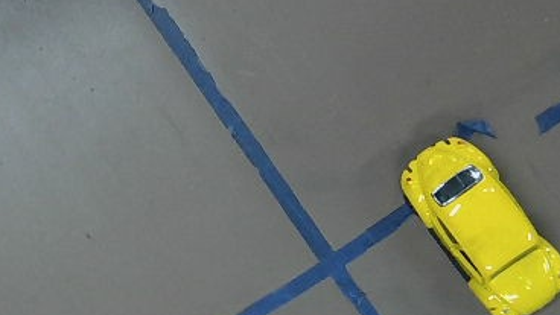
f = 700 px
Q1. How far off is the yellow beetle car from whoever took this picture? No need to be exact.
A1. Approximately 370 mm.

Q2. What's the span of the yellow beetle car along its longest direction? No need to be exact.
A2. Approximately 105 mm.

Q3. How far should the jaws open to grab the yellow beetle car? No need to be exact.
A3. Approximately 45 mm.

